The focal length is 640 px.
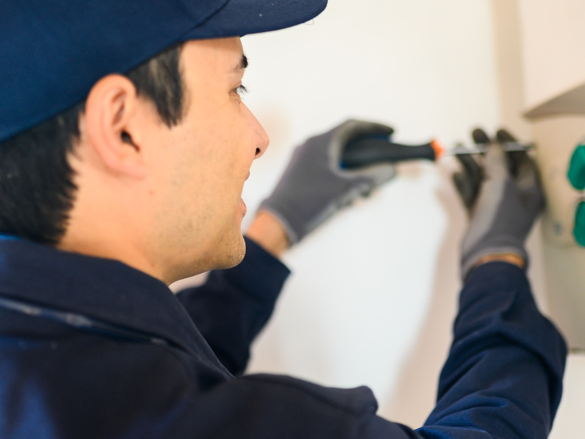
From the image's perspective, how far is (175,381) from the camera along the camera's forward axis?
49cm

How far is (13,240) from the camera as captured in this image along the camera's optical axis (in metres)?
0.53

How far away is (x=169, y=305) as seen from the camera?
552 mm

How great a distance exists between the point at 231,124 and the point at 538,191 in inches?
21.8

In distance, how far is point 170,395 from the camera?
47 centimetres

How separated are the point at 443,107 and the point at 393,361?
0.42 metres

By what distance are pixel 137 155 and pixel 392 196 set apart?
0.54 metres

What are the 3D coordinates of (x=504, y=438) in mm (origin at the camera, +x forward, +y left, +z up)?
(601, -207, -215)

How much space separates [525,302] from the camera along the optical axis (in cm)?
81

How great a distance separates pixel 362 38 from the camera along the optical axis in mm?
1007

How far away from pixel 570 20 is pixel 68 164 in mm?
664

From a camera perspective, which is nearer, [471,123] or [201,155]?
[201,155]

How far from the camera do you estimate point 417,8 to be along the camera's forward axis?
40.3 inches

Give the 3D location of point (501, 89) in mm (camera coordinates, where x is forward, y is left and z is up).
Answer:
(1046, -351, 218)

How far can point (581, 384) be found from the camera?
3.26 feet

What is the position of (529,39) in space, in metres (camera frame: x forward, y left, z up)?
(0.93, -0.35, 0.27)

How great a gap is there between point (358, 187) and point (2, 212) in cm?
52

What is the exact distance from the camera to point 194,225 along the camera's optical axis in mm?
592

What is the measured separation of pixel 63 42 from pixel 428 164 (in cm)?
63

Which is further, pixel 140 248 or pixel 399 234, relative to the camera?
pixel 399 234

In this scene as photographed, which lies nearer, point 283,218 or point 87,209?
point 87,209
